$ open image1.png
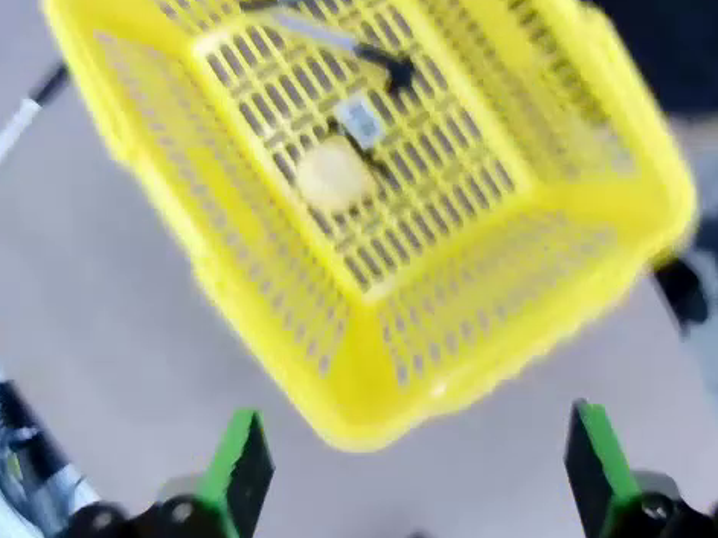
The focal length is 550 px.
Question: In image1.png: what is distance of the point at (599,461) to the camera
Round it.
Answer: 0.11 metres

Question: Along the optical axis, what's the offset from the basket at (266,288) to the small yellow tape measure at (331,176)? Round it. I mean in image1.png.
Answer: 0.11 metres

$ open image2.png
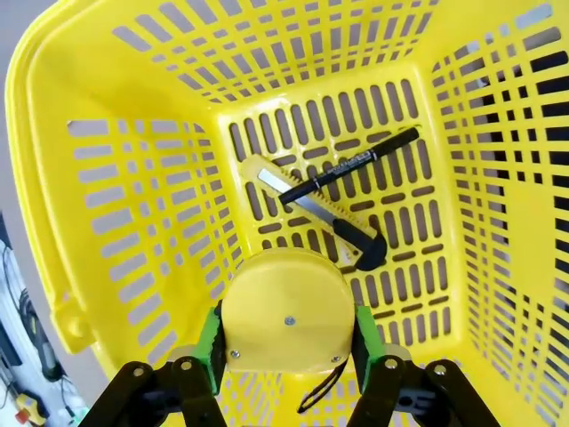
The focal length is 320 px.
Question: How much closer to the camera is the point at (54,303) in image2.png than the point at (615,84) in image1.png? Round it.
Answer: 0.17 metres

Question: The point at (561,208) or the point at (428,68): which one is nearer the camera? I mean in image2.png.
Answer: the point at (561,208)

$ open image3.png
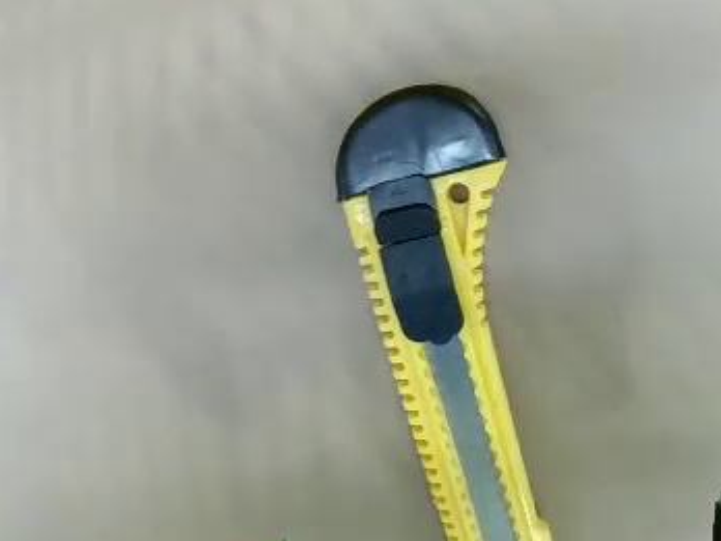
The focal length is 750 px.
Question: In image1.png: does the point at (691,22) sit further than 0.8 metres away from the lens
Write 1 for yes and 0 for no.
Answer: 0

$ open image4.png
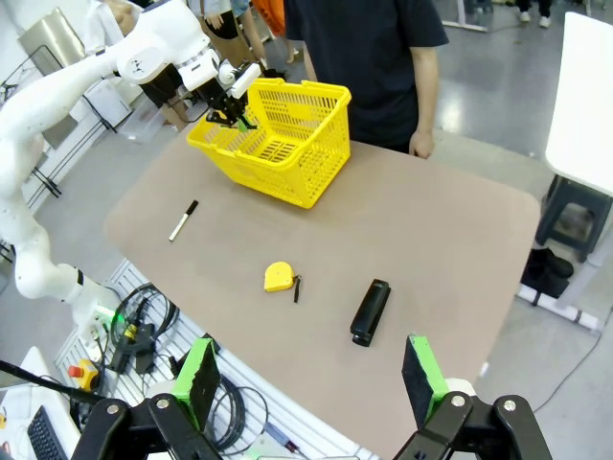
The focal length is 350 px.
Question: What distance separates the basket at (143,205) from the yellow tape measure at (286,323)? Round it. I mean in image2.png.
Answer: 0.10 metres

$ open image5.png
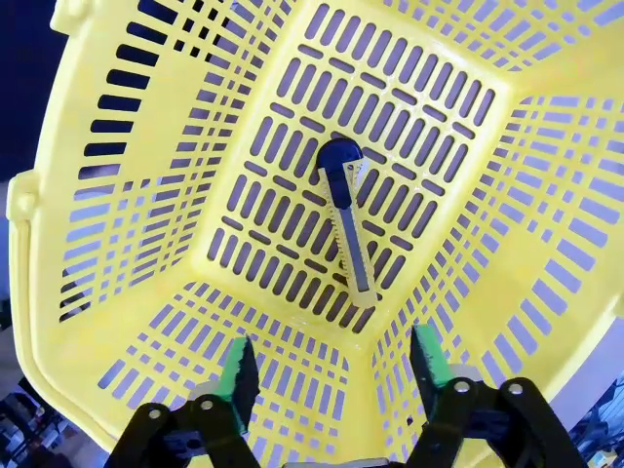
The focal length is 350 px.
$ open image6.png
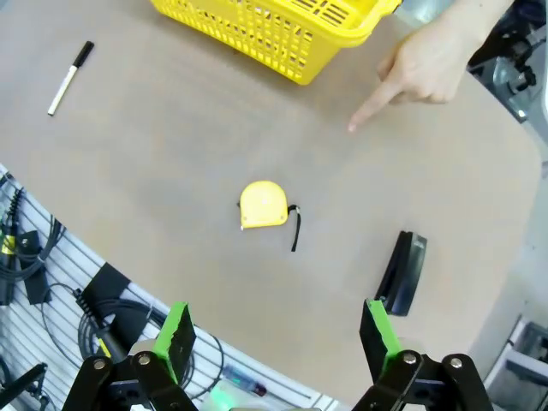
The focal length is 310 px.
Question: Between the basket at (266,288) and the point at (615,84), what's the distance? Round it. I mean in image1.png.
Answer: 0.23 metres

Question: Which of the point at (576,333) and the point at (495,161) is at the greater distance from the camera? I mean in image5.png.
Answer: the point at (495,161)

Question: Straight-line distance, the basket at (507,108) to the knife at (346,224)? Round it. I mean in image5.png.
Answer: 0.17 metres

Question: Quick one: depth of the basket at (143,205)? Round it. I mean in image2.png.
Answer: 0.17 metres

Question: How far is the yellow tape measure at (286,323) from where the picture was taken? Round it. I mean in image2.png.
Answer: 0.12 metres

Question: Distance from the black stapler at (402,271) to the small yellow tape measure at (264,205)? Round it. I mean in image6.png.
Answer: 0.20 metres

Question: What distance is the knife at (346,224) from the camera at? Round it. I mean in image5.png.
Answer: 0.28 metres

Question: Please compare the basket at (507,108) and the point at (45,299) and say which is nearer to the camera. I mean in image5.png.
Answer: the point at (45,299)

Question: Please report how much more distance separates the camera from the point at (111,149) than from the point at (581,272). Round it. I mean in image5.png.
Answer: 0.03 metres

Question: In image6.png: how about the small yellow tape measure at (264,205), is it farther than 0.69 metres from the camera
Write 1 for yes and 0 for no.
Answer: 0

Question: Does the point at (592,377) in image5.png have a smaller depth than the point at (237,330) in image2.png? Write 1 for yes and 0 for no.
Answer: 0

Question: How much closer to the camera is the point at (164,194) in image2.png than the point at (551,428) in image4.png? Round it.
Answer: 0.81 metres

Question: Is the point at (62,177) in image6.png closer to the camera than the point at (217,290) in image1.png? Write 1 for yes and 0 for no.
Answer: 0

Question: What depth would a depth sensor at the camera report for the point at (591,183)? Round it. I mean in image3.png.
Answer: 0.16 metres

